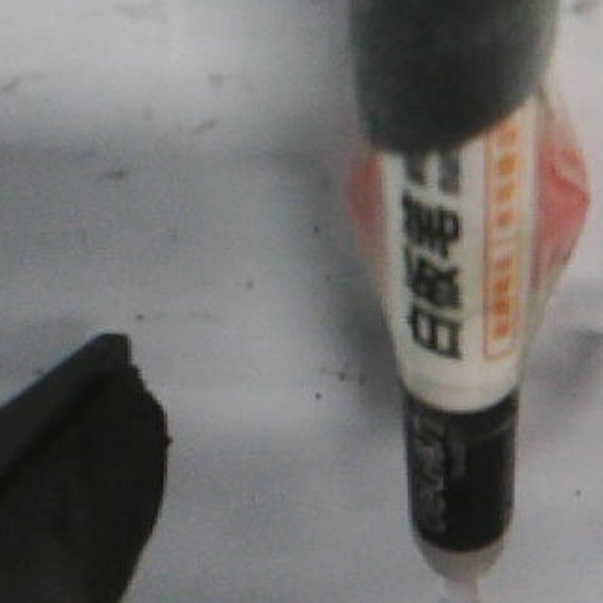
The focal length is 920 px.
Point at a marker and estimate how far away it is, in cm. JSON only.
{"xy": [470, 186], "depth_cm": 8.9}
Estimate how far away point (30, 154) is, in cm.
12.5
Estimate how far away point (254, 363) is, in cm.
14.7
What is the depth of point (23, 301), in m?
0.14
